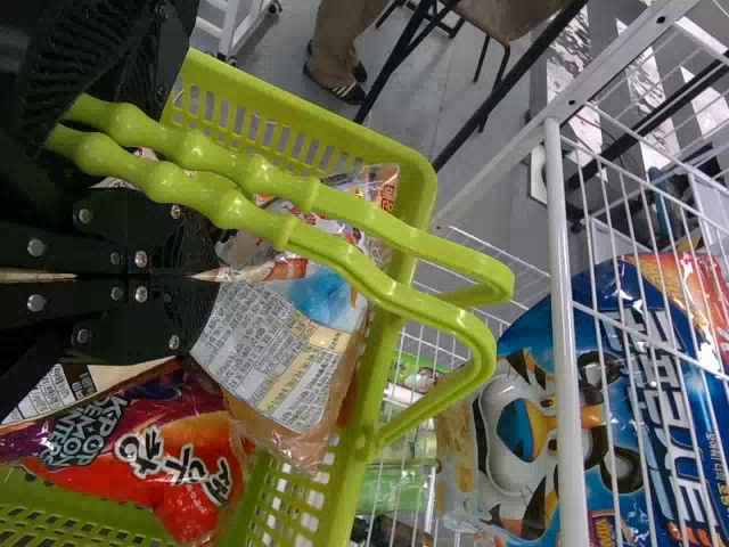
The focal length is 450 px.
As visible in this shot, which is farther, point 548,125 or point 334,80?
point 334,80

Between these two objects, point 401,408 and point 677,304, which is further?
point 401,408

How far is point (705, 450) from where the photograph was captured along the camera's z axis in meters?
0.33

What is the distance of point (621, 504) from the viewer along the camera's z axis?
331mm

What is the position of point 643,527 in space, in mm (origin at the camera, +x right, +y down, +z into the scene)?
(195, 184, 318)

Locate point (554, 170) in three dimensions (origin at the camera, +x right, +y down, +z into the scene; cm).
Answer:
(13.8, -7.5, 33.4)

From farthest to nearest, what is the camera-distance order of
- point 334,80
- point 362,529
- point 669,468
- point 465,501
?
point 334,80 > point 362,529 > point 465,501 > point 669,468

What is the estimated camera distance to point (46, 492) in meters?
0.44

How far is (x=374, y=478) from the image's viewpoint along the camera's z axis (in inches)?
27.27

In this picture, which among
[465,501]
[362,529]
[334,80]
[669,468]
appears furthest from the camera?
[334,80]

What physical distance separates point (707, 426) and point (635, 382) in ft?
0.18

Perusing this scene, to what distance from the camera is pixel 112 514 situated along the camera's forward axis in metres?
0.45

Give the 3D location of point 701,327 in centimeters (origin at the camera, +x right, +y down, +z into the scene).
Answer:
(27.3, 4.7, 36.7)

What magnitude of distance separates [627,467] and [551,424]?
67 mm

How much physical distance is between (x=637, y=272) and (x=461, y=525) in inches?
11.76

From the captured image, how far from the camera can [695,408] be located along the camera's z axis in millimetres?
338

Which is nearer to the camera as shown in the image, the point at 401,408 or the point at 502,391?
the point at 502,391

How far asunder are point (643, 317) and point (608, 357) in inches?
1.73

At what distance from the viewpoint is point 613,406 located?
1.199 feet

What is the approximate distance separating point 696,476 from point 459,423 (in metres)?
0.20

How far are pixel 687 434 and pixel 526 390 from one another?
12.9cm

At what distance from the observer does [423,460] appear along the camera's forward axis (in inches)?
28.92

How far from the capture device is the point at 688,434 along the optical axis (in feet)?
1.09
